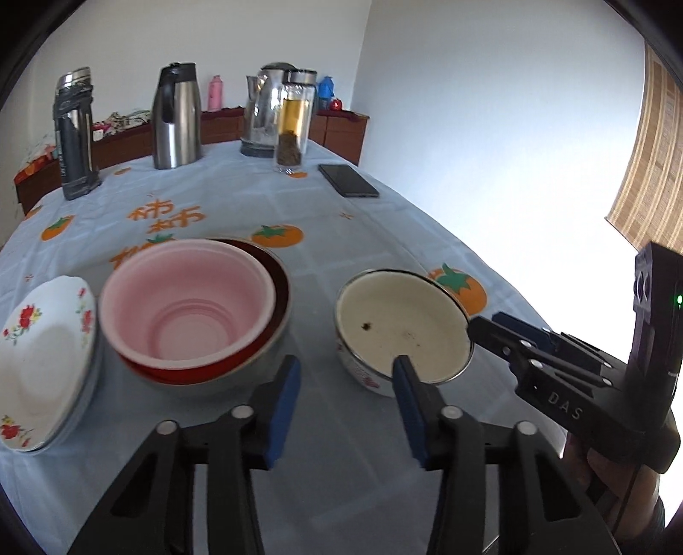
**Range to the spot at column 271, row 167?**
Roughly 0.483 m.

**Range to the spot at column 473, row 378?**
Roughly 0.202 m.

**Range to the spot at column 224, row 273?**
Roughly 0.178 m.

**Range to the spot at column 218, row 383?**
Roughly 0.116 m.

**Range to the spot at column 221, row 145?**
Roughly 0.599 m.

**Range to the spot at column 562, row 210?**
Roughly 0.908 m.

